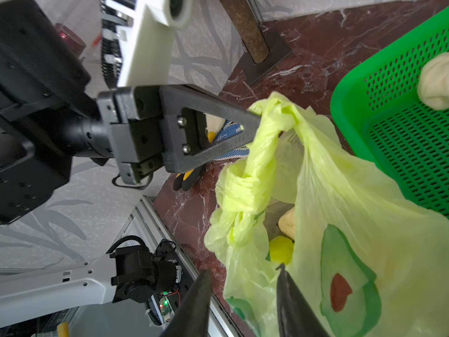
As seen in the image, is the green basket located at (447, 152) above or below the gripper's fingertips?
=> Above.
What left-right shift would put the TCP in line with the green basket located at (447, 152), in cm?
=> 29.2 cm right.
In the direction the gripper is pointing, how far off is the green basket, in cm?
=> 19.2 cm.
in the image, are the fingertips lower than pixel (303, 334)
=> No.
